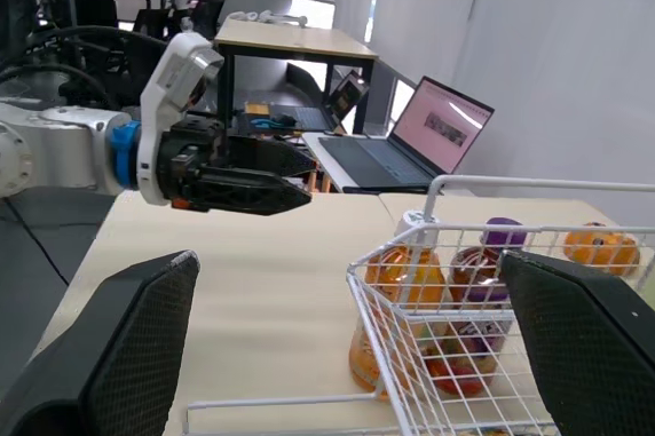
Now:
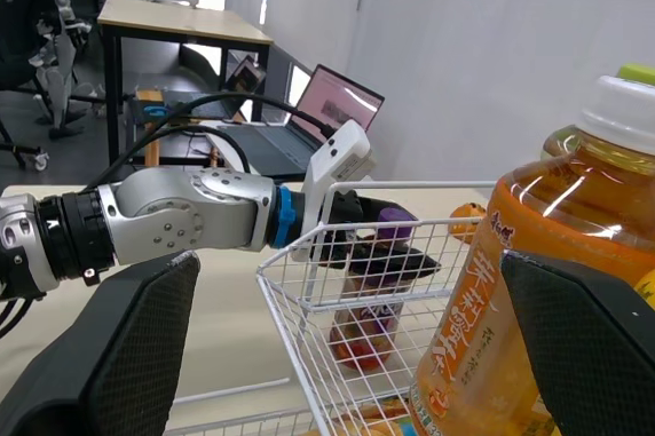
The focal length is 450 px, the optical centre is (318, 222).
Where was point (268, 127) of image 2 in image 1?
[369, 140]
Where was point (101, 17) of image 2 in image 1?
[218, 38]
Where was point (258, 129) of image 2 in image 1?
[358, 142]
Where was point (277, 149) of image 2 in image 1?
[377, 162]
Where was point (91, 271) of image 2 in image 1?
hidden
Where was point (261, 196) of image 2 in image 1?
moved
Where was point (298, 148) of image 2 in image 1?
[398, 161]
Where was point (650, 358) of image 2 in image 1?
on the gripper
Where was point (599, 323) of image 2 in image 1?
on the gripper
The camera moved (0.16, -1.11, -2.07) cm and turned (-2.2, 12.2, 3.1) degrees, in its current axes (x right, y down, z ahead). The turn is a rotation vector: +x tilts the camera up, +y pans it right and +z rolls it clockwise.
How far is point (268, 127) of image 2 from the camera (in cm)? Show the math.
Match in image 1: (369, 140)
Lens distortion: small
Corrected for the turn = (369, 140) rotated by (2.2, -12.2, -3.1) degrees = (268, 122)
Parallax in y = 122 − 127 = -5 px, too small to triangulate
Depth by eye ≈ 129.1 cm
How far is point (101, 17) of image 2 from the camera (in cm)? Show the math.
Match in image 1: (218, 38)
Lens distortion: small
Corrected for the turn = (218, 38) rotated by (2.2, -12.2, -3.1) degrees = (96, 11)
Parallax in y = 11 − 17 = -6 px, too small to triangulate
Depth by eye ≈ 158.9 cm
